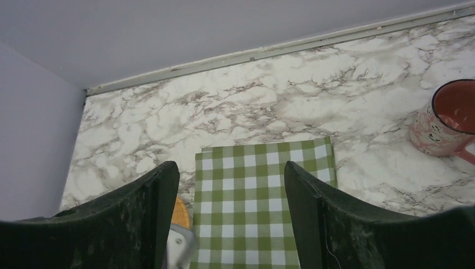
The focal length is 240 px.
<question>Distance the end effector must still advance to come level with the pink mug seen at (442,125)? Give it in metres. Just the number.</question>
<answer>0.150</answer>
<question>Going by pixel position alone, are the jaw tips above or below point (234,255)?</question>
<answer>above</answer>
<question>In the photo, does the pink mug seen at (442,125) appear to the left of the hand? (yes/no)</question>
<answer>no</answer>
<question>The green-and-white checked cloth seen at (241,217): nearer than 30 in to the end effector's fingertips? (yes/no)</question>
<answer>yes</answer>
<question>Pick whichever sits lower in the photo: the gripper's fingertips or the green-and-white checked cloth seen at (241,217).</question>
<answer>the green-and-white checked cloth seen at (241,217)</answer>
